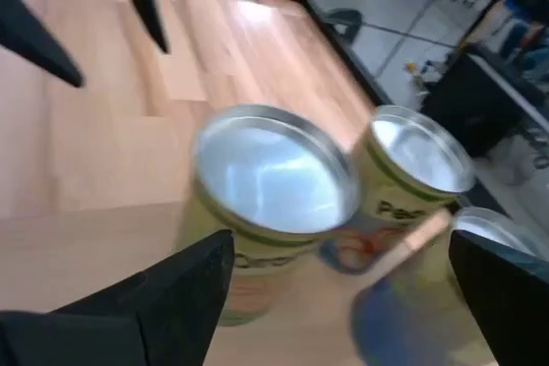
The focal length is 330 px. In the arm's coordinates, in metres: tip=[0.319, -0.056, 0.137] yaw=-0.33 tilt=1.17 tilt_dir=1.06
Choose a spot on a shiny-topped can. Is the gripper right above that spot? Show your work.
Shiny-topped can: at (414, 323)
Where the gripper would land: (260, 342)
Gap right in the image: about 0.063 m
Gap up in the image: about 0.001 m
Image right, in the arm's axes = (cos(yaw), sin(yaw)) = (cos(-0.33), sin(-0.33)) = (0.946, -0.324)
Image up, in the arm's axes = (-sin(yaw), cos(yaw)) = (0.324, 0.946)
Move = gap right * image right + gap up * image up = 0.063 * (0.946, -0.324) + 0.001 * (0.324, 0.946) = (0.060, -0.019) m
New position = tip + move = (0.319, -0.056) + (0.060, -0.019) = (0.379, -0.075) m
Distance to move = sqrt(0.060^2 + (-0.019)^2) = 0.063 m
Lined up (within 0.02 m)? 0.063 >= 0.02, so no
